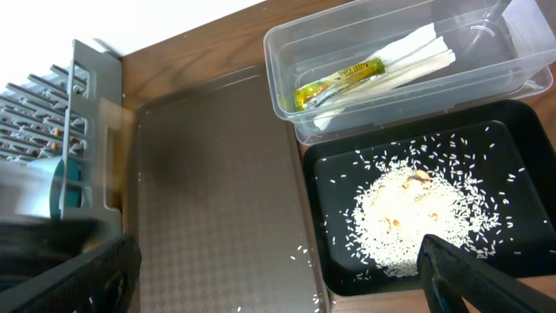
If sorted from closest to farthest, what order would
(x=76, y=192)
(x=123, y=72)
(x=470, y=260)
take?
(x=470, y=260), (x=76, y=192), (x=123, y=72)

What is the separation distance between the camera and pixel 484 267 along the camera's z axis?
7.1cm

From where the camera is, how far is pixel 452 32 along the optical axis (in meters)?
0.393

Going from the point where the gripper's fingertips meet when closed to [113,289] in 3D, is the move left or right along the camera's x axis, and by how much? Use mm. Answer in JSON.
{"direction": "left", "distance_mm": 47}

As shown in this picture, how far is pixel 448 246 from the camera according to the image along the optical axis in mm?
82

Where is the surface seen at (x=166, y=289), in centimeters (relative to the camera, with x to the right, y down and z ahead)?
(-16.3, 20.0, 41.8)

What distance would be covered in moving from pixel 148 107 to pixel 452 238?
0.520m

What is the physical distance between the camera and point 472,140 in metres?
0.356

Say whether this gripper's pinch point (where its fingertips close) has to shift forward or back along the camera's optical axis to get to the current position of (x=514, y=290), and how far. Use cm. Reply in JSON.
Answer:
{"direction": "back", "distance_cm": 3.4}

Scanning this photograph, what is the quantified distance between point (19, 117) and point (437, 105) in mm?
714

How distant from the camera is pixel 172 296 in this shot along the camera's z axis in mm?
412

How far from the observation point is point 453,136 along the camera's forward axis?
0.363 meters

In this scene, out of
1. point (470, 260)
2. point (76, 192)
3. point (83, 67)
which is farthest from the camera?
point (83, 67)

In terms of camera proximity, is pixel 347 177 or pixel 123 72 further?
pixel 123 72

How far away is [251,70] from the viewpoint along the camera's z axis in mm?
475

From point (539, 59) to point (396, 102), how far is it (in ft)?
0.467

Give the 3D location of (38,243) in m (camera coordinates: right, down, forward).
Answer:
(-0.195, 0.073, 0.230)

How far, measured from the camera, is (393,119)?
387mm

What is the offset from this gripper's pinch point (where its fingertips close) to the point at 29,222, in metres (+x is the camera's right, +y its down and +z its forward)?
(-0.214, 0.024, 0.148)

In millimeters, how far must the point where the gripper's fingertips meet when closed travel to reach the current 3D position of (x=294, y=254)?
302

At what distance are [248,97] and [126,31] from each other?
11.06 inches

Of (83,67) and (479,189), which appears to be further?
(83,67)

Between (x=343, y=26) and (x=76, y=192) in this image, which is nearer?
(x=343, y=26)

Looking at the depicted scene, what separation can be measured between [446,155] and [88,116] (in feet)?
1.793

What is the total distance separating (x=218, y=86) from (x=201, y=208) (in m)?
0.208

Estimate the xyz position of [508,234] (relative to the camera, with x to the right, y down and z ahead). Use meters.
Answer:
(0.267, 0.091, 0.320)

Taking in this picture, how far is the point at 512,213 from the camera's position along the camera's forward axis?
0.324 m
